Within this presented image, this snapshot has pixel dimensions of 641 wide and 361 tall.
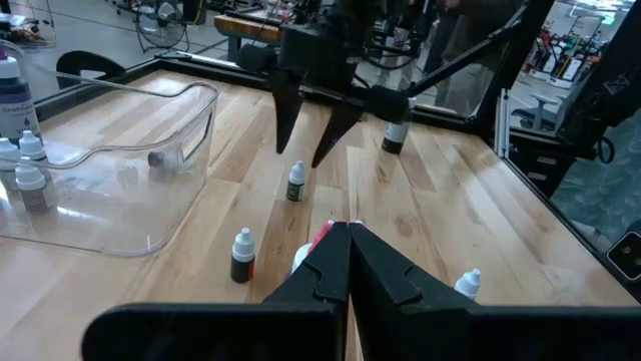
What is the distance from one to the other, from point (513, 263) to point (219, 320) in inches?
15.71

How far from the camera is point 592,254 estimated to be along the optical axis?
0.401 metres

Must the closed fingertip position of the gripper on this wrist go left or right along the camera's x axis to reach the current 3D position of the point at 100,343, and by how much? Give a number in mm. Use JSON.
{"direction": "left", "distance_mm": 34}

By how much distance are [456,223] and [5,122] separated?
47.5 cm

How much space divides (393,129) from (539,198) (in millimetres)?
256

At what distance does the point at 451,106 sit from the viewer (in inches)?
30.44

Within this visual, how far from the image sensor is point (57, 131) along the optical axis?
0.402 m

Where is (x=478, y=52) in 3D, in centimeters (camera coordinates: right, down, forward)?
(31.5, -26.6, 65.3)

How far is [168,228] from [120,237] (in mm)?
38

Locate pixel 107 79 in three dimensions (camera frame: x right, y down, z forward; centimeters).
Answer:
(-37.4, -18.0, 55.7)

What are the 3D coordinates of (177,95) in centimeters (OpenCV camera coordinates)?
(-24.7, -14.9, 54.8)

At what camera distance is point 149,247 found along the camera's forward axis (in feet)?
0.900

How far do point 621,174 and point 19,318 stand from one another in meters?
1.495

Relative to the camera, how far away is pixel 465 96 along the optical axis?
768 mm

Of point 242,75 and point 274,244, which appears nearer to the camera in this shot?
point 274,244

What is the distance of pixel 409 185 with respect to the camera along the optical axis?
46.5cm

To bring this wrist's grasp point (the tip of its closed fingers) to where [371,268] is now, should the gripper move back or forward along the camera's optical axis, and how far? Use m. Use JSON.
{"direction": "back", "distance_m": 0.036}

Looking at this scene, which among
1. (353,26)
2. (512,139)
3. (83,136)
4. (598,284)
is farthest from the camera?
(512,139)

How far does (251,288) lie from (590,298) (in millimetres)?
342

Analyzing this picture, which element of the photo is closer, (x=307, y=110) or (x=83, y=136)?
(x=83, y=136)

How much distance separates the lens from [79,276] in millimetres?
238

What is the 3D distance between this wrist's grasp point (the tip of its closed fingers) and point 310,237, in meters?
0.223

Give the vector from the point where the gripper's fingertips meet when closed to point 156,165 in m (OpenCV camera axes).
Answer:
(-0.138, -0.033, 0.139)

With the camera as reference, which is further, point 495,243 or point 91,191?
point 495,243

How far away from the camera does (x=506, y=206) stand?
469 mm

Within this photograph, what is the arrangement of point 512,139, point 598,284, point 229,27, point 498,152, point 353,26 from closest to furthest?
point 353,26 < point 598,284 < point 498,152 < point 512,139 < point 229,27

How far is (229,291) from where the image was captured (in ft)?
0.832
